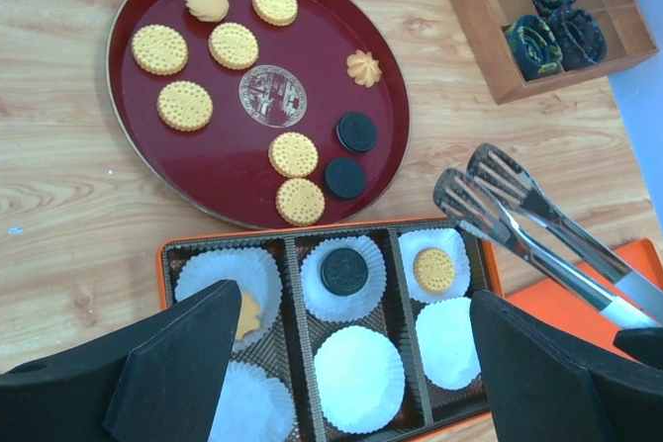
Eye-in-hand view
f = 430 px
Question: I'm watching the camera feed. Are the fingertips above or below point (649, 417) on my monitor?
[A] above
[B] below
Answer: A

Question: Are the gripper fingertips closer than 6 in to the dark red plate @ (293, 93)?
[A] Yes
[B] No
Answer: B

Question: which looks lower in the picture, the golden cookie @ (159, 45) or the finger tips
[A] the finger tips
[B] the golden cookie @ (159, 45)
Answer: A

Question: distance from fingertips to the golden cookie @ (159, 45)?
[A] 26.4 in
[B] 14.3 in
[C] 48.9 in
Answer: B

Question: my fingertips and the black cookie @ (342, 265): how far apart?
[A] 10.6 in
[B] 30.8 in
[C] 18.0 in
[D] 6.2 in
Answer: A

